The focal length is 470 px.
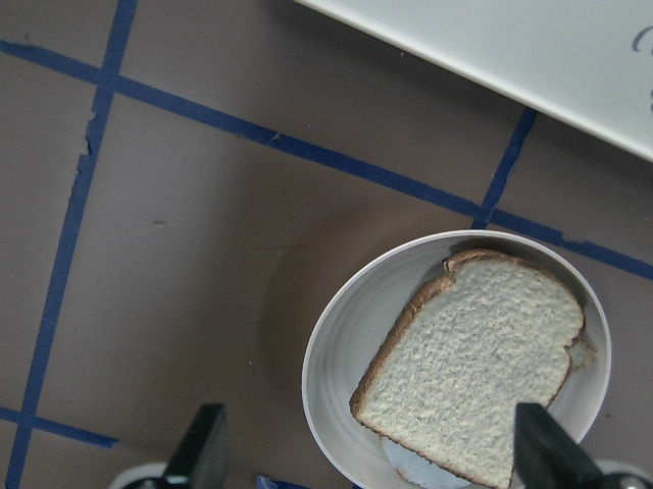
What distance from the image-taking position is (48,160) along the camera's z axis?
0.251 meters

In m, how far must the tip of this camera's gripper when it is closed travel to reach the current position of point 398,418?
0.124

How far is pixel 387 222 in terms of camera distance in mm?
267

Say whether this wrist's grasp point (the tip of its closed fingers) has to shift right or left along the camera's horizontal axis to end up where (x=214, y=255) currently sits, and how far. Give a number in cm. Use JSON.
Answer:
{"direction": "left", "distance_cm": 7.8}

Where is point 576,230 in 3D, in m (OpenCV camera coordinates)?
(0.142, -0.007, 0.272)

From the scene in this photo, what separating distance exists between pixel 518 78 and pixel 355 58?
86 millimetres

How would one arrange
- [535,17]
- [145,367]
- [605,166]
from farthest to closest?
[145,367] → [605,166] → [535,17]

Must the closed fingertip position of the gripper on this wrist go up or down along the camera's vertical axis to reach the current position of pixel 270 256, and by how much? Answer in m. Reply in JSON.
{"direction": "up", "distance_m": 0.051}

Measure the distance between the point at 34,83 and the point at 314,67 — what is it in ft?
0.471

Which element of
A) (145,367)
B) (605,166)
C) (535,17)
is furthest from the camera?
(145,367)

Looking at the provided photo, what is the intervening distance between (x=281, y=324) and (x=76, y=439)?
0.496ft

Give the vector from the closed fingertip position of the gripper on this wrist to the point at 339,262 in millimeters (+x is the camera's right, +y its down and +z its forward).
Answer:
(-7, -48, 111)

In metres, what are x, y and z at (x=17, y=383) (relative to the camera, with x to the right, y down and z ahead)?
(-0.189, 0.085, 0.284)

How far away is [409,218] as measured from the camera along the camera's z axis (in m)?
0.267

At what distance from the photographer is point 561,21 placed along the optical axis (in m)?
0.239

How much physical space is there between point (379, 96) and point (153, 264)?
15.6 centimetres

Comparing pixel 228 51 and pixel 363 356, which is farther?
pixel 363 356

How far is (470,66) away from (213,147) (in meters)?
0.141

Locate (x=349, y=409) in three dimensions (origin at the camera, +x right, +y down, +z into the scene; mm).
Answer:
(11, 100, 286)

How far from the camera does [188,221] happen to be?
26.3 centimetres

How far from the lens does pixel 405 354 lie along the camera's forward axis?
265 mm

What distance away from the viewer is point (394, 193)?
26.2 cm

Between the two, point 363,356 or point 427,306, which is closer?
point 427,306

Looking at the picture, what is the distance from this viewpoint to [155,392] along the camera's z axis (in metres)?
0.289

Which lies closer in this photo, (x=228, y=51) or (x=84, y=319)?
(x=228, y=51)

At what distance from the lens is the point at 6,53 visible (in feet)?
0.775

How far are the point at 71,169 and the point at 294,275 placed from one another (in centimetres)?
13.3
